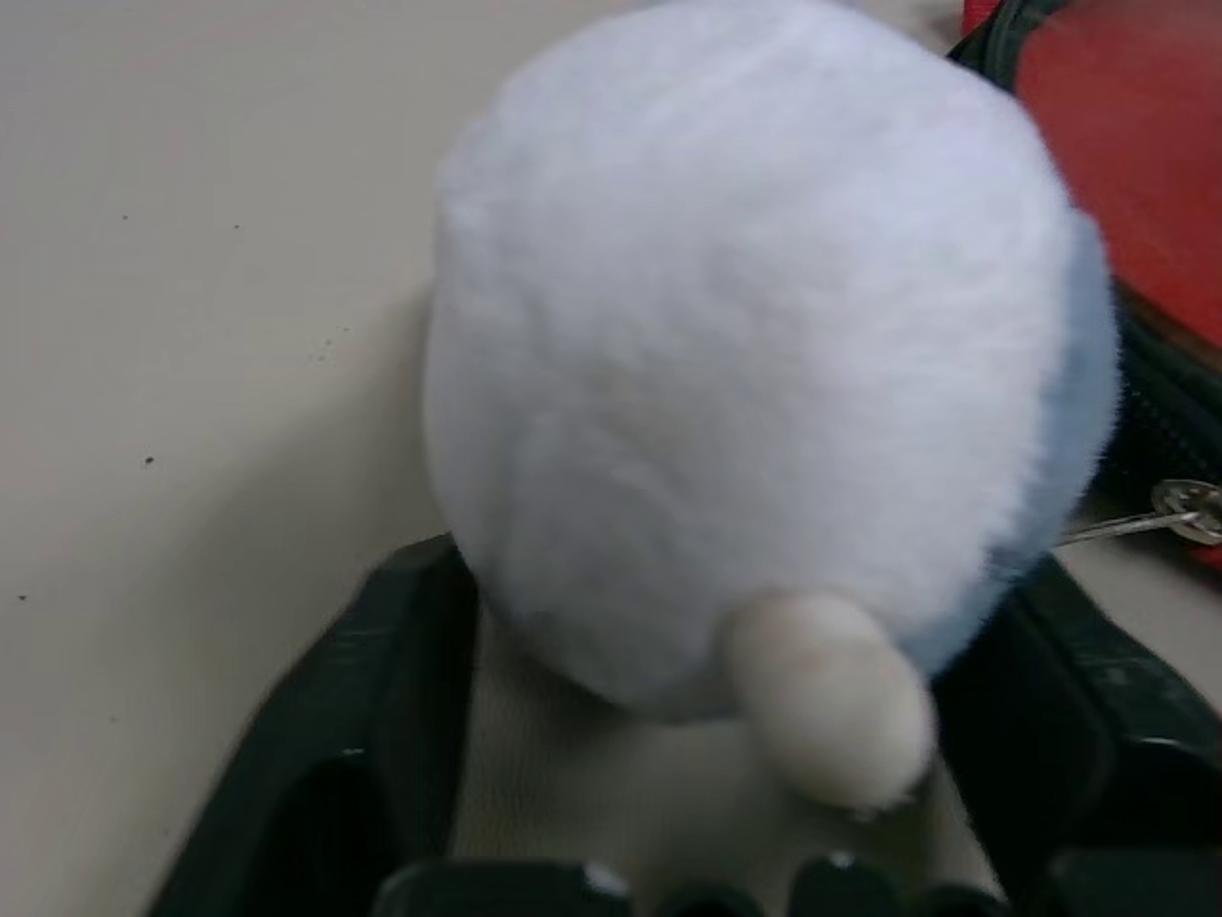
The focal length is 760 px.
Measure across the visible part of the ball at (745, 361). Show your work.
Real size ≈ 6.6 cm
Endpoints: (566, 675), (924, 50)
Size in pixels = √((924 − 566)² + (675 − 50)²) = 720 px
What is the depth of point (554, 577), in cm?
6.5
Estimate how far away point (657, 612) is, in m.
0.062
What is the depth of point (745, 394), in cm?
5.6
